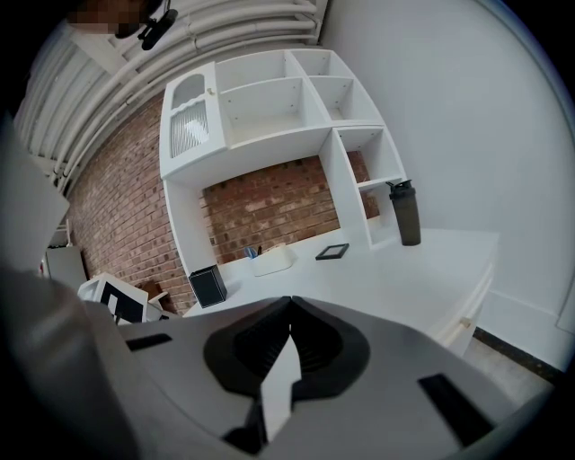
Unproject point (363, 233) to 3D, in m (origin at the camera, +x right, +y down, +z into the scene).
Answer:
(0.278, 0.006, 0.490)

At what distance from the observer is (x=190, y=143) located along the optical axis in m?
0.391

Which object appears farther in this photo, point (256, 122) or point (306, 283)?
point (256, 122)

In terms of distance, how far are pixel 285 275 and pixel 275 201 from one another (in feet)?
1.343

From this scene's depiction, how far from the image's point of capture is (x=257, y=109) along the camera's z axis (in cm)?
55.3

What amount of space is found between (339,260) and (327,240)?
20.5 centimetres

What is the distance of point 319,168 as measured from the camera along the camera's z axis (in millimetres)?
737

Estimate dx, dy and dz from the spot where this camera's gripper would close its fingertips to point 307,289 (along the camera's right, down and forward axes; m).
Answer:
(0.052, 0.108, 0.252)

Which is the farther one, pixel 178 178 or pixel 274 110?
pixel 274 110

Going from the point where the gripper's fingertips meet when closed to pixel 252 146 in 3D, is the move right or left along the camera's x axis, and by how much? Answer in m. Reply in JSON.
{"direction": "left", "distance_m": 0.136}

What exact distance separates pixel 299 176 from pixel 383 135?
47.2cm

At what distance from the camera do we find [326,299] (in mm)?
290

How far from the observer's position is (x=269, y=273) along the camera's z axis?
0.562 m

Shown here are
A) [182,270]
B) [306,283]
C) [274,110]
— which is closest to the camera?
[306,283]

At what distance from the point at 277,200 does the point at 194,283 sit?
0.548 metres

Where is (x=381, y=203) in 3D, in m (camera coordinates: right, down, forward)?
(0.492, -0.153, 0.659)

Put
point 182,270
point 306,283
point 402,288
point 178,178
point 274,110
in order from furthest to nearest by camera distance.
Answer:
point 182,270, point 274,110, point 178,178, point 306,283, point 402,288

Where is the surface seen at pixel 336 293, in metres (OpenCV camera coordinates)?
(0.108, 0.148, 0.301)

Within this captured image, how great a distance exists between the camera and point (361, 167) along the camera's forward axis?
755 millimetres

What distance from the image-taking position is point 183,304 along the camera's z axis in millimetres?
726

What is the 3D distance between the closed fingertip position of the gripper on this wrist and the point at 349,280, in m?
0.287

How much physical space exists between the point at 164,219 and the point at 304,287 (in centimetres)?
93.8

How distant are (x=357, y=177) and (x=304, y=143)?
0.430 metres

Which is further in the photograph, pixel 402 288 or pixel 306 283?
pixel 306 283

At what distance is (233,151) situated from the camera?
434mm

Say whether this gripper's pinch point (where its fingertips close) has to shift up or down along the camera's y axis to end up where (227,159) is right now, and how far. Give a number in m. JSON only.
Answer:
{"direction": "up", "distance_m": 0.338}

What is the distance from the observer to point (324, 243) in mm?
678
